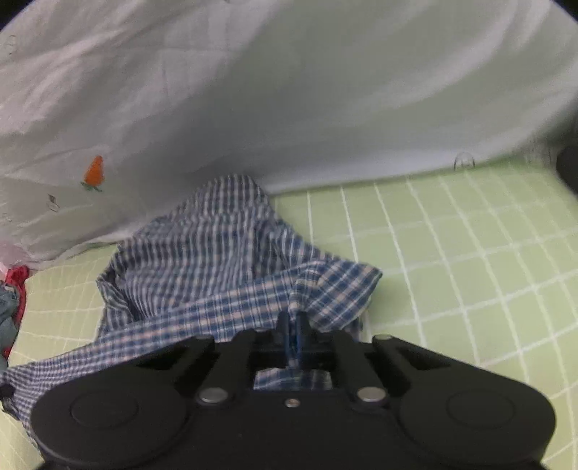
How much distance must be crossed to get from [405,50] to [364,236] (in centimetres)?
18.7

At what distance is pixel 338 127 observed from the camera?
256 millimetres

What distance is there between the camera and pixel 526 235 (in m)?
0.193

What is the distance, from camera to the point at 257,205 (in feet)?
0.911

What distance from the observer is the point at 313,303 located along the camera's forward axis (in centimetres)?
16.9

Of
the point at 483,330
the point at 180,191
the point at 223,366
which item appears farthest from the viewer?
the point at 180,191

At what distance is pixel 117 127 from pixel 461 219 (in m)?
0.375

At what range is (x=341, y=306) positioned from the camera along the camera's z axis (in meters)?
0.167

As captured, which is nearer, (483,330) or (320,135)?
(483,330)

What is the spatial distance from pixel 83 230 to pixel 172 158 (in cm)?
22.7

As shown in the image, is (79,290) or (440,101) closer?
(440,101)

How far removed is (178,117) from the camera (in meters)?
0.233

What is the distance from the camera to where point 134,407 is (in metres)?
0.045

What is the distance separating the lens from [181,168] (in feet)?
0.932

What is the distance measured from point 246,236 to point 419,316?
16.5cm

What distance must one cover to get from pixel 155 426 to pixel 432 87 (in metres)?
0.310

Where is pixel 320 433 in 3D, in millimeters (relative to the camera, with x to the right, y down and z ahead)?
(5, 36, 44)

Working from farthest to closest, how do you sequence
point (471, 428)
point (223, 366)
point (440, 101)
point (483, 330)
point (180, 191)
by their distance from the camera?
point (180, 191)
point (440, 101)
point (483, 330)
point (223, 366)
point (471, 428)

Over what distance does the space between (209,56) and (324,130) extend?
13.8 centimetres

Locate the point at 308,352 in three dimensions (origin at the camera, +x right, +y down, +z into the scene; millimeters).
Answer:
(5, 36, 91)

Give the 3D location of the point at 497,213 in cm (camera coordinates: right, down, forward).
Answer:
(21.0, -4.1, 22.0)

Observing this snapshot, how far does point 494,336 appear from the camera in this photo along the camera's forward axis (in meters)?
0.153
